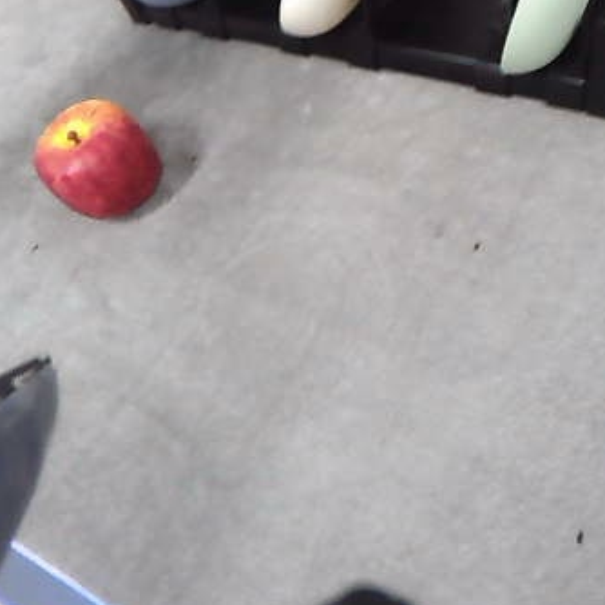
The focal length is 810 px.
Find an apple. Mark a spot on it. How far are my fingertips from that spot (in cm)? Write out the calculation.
Where the fingertips would meet: pixel (356, 379), depth: about 13.4 cm
Apple: pixel (95, 156), depth: about 50.4 cm
Forward = object depth - fingertip depth = 50.4 - 13.4 = 37.0 cm
Right of the fingertips: about -16.1 cm
Down from the fingertips: about -6.6 cm
Total distance = sqrt(forward^2 + right^2 + down^2) = sqrt(37.0^2 + (-16.1)^2 + (-6.6)^2) = 40.9 cm
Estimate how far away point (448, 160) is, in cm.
50.5
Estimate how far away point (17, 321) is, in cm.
52.1
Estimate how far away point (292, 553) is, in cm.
39.5
